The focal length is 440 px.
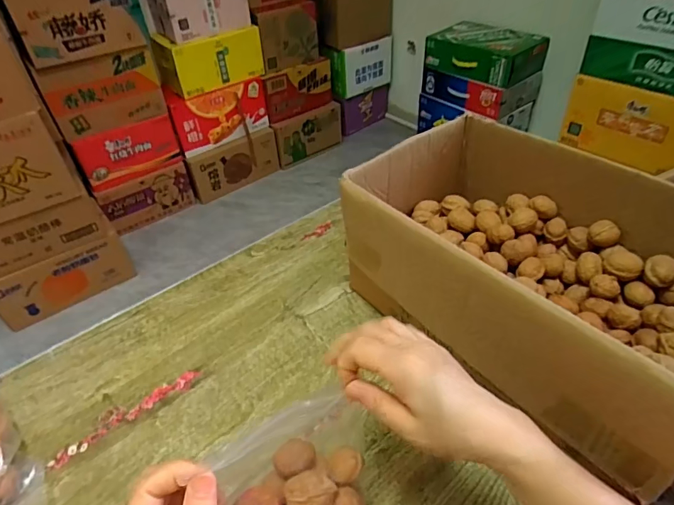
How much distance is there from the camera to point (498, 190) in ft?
2.073

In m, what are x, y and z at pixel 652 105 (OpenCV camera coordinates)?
(0.821, -0.384, 1.155)

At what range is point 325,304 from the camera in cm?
60.2

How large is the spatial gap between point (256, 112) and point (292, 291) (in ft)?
4.741

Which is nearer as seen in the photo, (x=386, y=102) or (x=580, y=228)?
(x=580, y=228)

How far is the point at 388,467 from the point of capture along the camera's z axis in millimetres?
444

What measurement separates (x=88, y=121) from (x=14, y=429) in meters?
1.327

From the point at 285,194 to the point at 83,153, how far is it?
2.549 ft

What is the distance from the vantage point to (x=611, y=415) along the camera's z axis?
1.079ft

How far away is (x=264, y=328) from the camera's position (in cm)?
57.7

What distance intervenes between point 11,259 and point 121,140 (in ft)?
1.836

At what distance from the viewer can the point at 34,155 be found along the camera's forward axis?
121.0 centimetres

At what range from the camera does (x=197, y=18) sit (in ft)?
5.265

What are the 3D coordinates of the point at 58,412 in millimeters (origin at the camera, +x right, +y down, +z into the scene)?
(-313, 180, 497)

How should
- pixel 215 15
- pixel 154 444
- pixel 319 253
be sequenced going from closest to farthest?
pixel 154 444 < pixel 319 253 < pixel 215 15

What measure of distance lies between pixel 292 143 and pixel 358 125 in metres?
0.404

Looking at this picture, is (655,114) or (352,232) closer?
(352,232)

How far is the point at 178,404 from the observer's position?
50.0cm

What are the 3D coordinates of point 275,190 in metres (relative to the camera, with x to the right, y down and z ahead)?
(-0.273, -0.276, 1.957)

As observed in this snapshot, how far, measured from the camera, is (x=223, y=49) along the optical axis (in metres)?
1.709

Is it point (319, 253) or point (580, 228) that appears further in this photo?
point (319, 253)

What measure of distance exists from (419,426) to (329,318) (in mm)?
294

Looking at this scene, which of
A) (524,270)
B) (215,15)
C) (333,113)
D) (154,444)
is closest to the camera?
(154,444)
